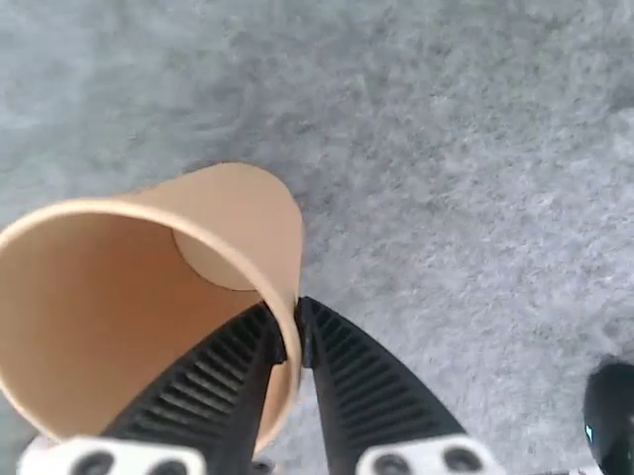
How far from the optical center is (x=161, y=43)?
16.7cm

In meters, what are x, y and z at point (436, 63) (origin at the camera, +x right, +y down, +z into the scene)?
(0.043, -0.068, 0.175)

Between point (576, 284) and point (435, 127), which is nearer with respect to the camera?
point (435, 127)

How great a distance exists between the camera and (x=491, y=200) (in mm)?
197

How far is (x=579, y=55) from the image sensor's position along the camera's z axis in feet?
0.582

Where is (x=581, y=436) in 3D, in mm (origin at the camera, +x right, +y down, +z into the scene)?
(141, 110, 247)

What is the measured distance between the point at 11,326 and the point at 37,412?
0.080 ft

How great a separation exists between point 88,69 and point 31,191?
0.185ft

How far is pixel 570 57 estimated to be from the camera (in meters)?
0.177

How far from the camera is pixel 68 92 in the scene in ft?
0.563

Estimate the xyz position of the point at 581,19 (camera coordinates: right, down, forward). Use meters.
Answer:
(0.099, -0.085, 0.173)

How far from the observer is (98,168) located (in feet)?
0.596

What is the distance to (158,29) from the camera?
165 mm

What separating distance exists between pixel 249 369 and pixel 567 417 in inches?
8.46

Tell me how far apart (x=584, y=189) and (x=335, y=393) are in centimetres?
16.1

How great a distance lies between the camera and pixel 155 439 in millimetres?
79

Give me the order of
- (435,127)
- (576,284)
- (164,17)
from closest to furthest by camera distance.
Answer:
(164,17) → (435,127) → (576,284)

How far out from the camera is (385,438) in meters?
0.081

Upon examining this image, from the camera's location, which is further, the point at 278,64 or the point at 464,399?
the point at 464,399

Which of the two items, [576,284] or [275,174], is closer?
[275,174]

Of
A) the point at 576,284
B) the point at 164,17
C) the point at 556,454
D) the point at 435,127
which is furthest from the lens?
the point at 556,454

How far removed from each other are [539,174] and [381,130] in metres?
0.072

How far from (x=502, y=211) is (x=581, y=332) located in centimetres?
8.0
